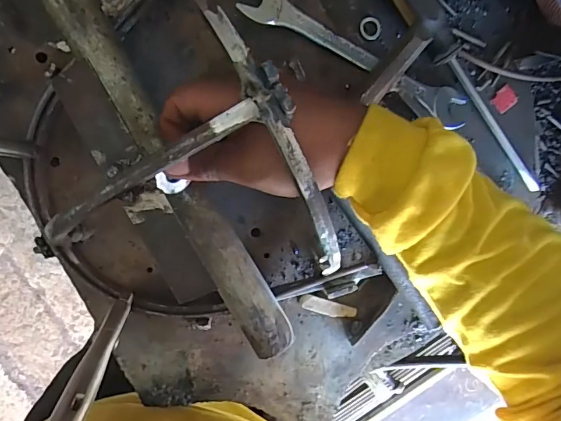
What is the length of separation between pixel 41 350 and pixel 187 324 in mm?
1041

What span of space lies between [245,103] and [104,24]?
0.14m

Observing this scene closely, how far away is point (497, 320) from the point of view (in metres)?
0.24

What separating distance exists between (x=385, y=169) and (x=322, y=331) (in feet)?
0.56

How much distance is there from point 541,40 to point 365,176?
0.26 m

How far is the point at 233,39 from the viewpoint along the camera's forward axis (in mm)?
216

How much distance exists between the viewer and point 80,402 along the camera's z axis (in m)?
0.22

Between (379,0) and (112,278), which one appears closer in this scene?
(112,278)

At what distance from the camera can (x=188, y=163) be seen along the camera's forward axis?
25.4 cm

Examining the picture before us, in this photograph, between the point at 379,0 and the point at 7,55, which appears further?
the point at 379,0

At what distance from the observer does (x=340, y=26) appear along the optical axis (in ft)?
1.20

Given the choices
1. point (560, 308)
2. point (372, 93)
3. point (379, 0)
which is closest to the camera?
point (560, 308)

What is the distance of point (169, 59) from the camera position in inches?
12.85

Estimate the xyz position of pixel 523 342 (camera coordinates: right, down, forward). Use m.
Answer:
(0.132, 0.071, 0.231)

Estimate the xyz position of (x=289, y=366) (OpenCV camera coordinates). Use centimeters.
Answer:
(0.7, 12.7, 34.8)

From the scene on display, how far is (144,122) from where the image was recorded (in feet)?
0.92

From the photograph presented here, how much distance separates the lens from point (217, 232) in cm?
29.1

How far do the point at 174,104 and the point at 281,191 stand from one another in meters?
0.08

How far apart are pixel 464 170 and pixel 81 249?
10.76 inches

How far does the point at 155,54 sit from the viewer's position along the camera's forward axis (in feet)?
1.07

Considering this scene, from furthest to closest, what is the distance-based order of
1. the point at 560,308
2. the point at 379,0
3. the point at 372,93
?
the point at 379,0 → the point at 372,93 → the point at 560,308

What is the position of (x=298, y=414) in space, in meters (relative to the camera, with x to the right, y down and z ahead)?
(0.015, 0.167, 0.348)
